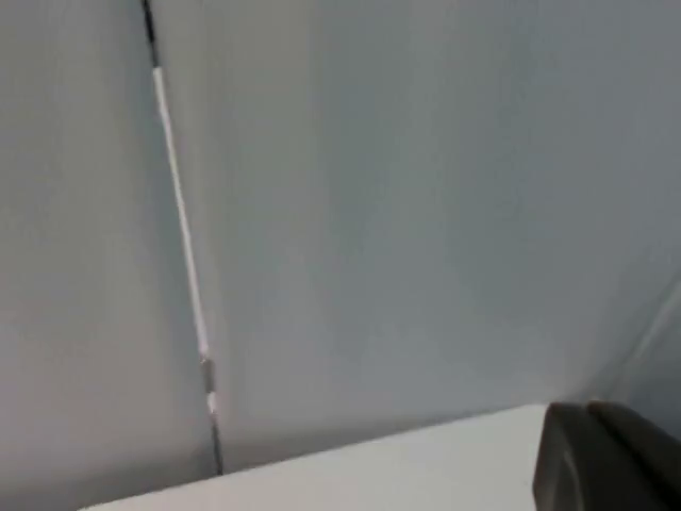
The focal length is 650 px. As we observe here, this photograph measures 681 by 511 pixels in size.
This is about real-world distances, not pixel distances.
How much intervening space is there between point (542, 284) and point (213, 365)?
29.3cm

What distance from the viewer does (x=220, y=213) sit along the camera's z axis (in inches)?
17.90

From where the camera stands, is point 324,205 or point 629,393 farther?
point 629,393

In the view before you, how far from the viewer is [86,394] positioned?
0.54 metres

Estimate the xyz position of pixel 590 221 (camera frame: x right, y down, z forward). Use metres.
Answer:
(0.205, -0.043, 0.533)

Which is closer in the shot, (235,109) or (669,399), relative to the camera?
(235,109)

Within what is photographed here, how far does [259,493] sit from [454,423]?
0.21 m

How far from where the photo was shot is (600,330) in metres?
0.62

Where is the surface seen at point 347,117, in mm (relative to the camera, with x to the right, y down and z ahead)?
(5, -104, 430)

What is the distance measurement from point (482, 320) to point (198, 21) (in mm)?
351

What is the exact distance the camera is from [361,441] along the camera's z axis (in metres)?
0.66

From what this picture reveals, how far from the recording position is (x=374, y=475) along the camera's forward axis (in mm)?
638

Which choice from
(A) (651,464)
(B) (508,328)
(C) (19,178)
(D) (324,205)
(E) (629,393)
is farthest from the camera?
(E) (629,393)

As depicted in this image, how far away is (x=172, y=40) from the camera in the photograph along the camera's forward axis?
1.232ft

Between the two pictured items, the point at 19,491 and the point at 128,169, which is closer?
the point at 128,169

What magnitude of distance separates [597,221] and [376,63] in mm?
243

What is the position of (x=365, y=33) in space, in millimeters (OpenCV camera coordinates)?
(16, -147, 398)

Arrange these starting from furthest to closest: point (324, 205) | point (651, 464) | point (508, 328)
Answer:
point (508, 328), point (324, 205), point (651, 464)

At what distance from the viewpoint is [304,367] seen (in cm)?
57.2

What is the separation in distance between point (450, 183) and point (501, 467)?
0.32 meters

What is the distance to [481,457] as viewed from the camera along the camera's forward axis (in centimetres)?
65.4

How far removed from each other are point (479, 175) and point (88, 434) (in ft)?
1.31

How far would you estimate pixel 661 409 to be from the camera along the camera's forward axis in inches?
28.45
